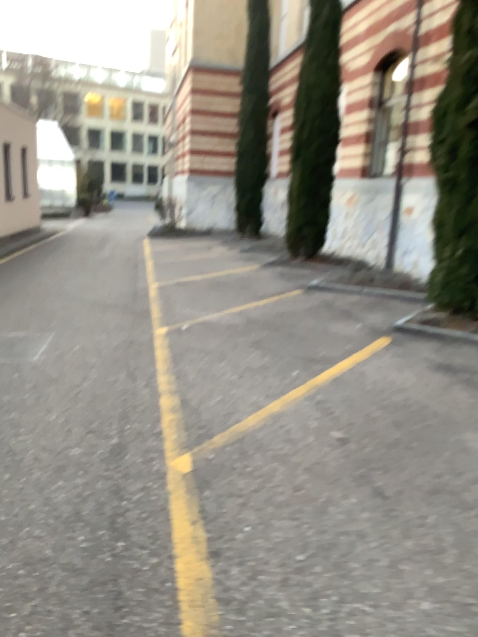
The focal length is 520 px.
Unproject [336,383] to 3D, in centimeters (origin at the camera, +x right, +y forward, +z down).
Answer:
(82, 438, 60)

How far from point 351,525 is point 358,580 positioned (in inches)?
15.7

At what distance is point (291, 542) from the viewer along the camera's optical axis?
240cm

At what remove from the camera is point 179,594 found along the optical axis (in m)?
2.02

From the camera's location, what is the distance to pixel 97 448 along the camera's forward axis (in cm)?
323

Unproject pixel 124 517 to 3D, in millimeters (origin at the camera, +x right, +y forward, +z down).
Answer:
(-552, 2549, 1002)

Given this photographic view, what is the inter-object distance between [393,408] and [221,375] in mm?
1462

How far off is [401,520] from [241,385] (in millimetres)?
1962

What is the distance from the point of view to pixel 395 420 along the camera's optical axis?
12.2 ft

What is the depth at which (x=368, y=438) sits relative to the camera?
3.46 meters

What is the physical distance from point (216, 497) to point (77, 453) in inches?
37.8

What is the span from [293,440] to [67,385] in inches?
76.5

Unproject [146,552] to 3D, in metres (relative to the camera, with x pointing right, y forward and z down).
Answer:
(-0.40, 2.30, 1.06)

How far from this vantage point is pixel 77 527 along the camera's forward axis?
2.46 m

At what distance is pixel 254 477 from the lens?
116 inches

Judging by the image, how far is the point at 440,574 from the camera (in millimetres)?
2209

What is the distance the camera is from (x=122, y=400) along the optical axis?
398 centimetres

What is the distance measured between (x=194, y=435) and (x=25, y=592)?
1.54m
